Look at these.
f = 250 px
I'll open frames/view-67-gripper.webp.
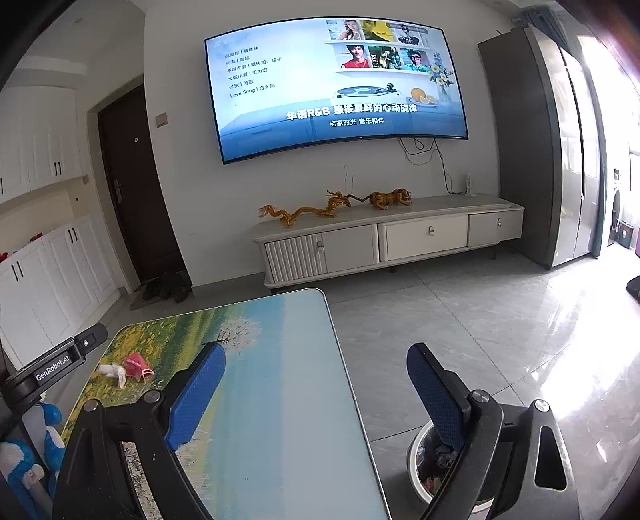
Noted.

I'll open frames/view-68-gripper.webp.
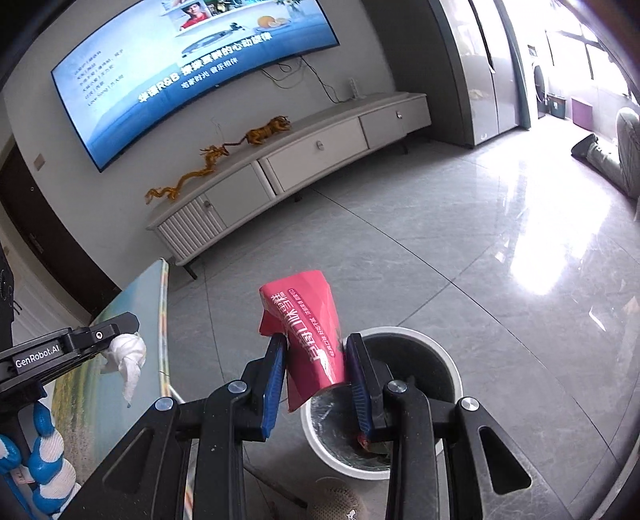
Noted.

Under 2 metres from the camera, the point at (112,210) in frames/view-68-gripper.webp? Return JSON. {"value": true}
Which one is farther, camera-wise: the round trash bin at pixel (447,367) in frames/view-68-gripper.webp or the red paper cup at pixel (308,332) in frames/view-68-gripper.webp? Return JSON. {"value": "round trash bin"}
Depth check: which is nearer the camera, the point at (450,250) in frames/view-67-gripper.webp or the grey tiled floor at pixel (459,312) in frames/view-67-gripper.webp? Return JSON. {"value": "grey tiled floor at pixel (459,312) in frames/view-67-gripper.webp"}
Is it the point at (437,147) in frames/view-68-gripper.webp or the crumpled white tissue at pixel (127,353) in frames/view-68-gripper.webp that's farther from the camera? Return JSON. {"value": "point at (437,147) in frames/view-68-gripper.webp"}
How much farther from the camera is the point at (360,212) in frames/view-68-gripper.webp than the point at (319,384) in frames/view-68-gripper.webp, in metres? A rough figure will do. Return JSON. {"value_m": 1.0}
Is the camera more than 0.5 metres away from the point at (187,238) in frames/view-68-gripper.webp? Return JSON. {"value": true}
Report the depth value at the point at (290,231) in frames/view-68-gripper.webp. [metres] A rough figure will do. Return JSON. {"value_m": 1.2}
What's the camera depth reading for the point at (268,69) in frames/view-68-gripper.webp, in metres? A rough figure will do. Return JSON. {"value_m": 1.0}
